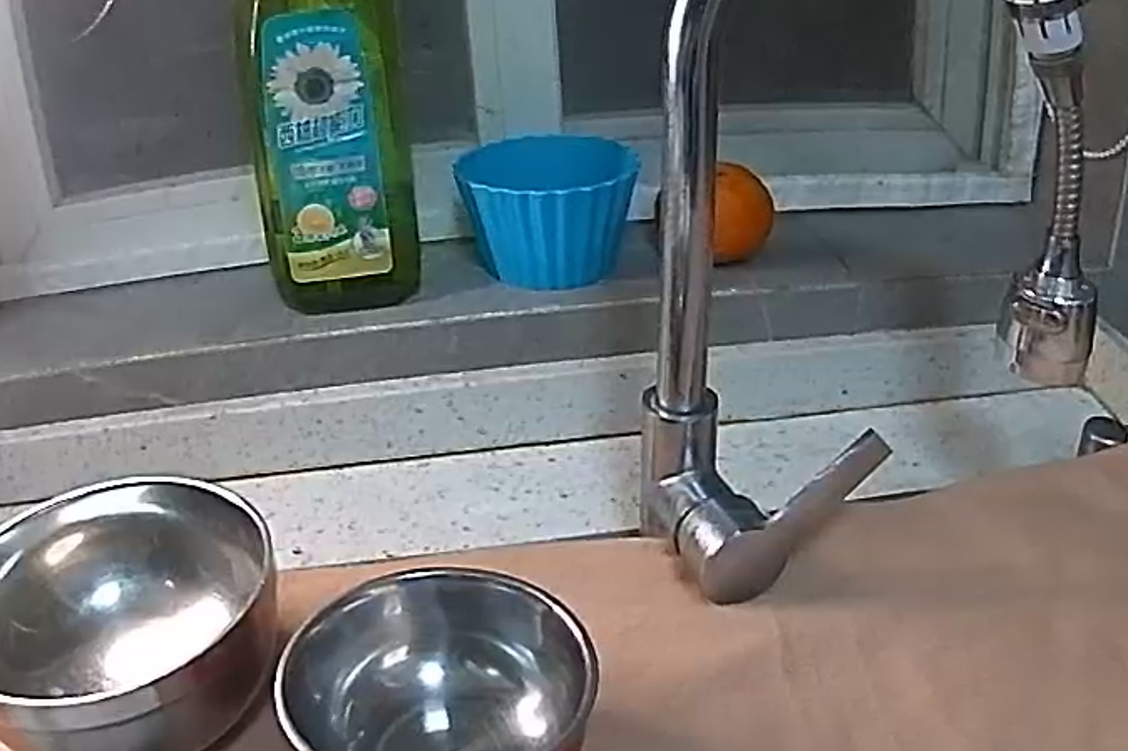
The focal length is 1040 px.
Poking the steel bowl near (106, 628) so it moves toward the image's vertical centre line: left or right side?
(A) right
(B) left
B
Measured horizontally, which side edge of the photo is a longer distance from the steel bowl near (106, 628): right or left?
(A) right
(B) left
A
